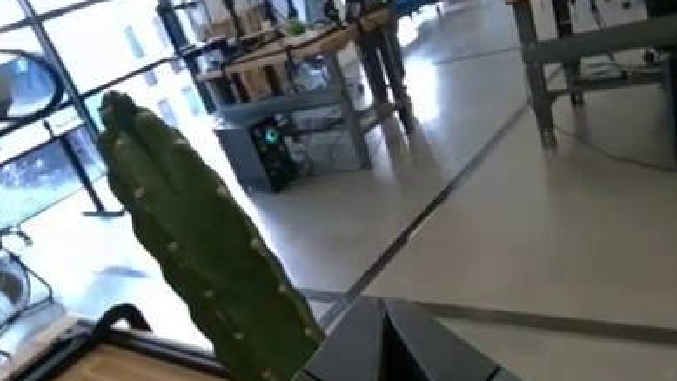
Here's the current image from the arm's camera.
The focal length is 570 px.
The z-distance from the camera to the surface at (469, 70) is 487.0 cm.
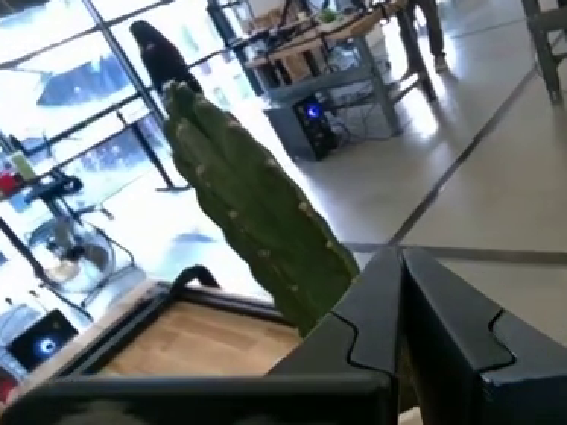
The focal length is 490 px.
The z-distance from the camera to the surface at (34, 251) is 412.3 cm.
